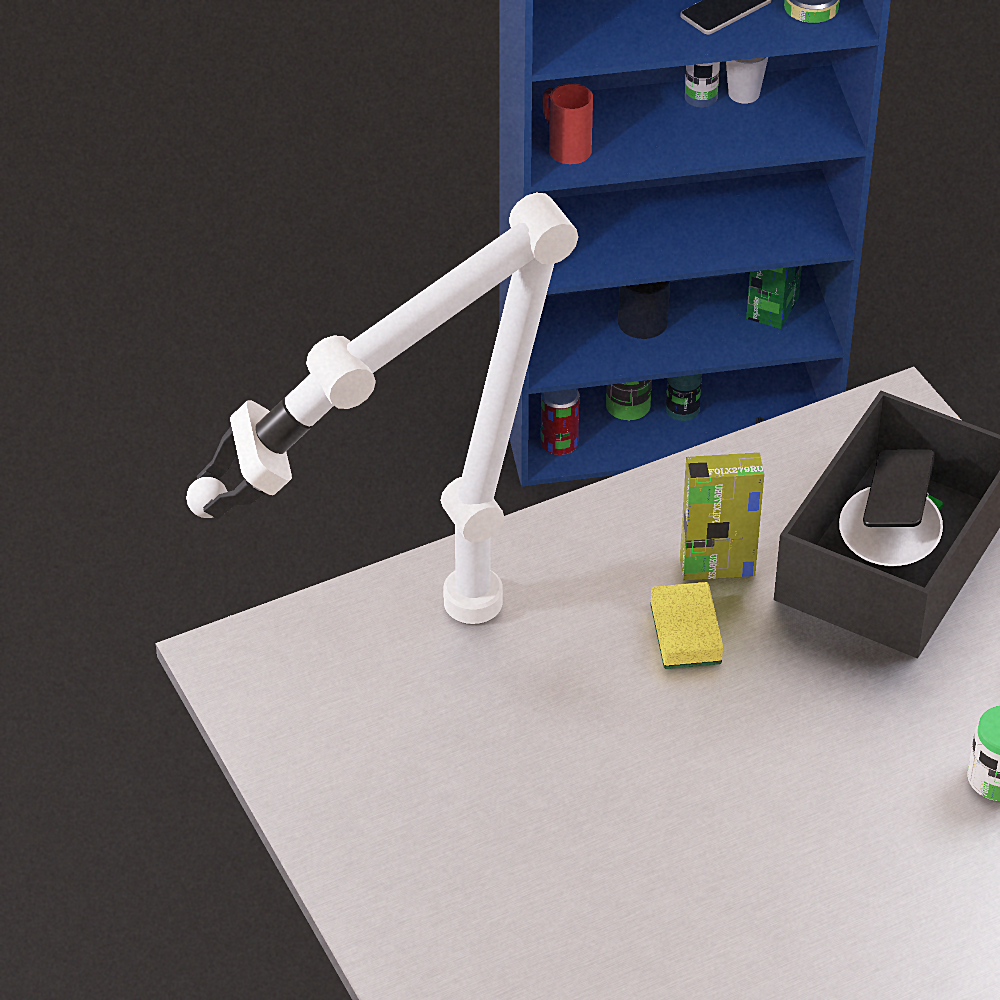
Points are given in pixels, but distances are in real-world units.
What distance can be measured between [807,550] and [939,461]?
1.006 feet

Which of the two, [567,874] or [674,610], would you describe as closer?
[567,874]

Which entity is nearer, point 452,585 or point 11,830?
point 452,585

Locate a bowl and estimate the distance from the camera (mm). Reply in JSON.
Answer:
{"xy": [889, 539], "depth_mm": 3838}

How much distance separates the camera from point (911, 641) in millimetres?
3738

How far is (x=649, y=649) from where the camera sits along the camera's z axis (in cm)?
376.3

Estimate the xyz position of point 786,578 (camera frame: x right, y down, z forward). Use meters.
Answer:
(0.360, 0.099, 3.782)

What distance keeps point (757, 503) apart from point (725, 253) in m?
1.29

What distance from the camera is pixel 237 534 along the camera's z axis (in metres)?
5.15

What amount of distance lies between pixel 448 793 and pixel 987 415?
2.04 metres

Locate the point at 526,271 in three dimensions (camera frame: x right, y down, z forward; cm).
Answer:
(3.0, -26.1, 344.0)

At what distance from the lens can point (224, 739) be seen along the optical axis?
3.66m

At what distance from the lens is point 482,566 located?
3740 millimetres

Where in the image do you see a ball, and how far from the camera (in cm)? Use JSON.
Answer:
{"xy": [203, 494], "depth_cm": 343.4}

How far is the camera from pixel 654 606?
3777 millimetres

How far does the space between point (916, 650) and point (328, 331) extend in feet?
6.60

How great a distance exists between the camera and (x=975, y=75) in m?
6.04

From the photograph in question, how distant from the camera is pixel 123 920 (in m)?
4.58

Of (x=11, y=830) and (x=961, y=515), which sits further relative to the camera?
(x=11, y=830)
